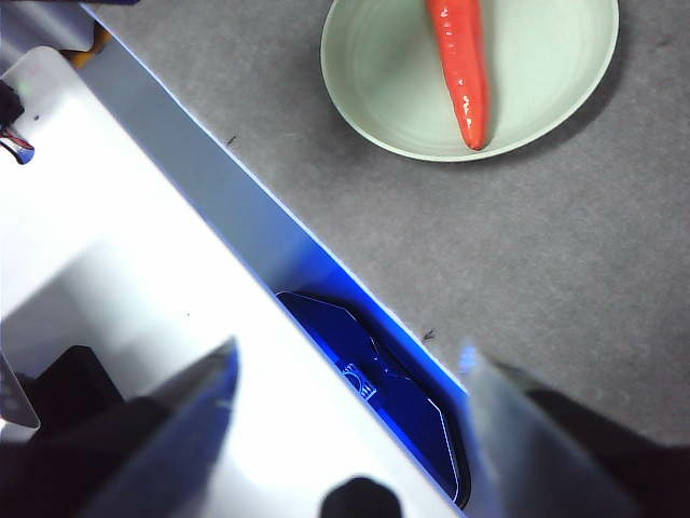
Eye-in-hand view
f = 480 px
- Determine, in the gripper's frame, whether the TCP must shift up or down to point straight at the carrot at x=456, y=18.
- In the gripper's frame, pointing straight at the carrot at x=456, y=18 requires the gripper to move up.
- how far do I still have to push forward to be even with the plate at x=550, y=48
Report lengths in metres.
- To be level with the plate at x=550, y=48, the gripper must still advance 0.250 m.
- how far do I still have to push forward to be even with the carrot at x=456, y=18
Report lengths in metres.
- To be level with the carrot at x=456, y=18, the gripper must still advance 0.248 m.
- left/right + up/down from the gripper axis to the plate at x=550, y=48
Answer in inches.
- The alignment correction needed for the plate at x=550, y=48 in the tool frame is 5.4 in to the right and 3.4 in up.
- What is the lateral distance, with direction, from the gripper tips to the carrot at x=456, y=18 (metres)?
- The TCP must translate sideways to align with the carrot at x=456, y=18, by 0.070 m to the right.
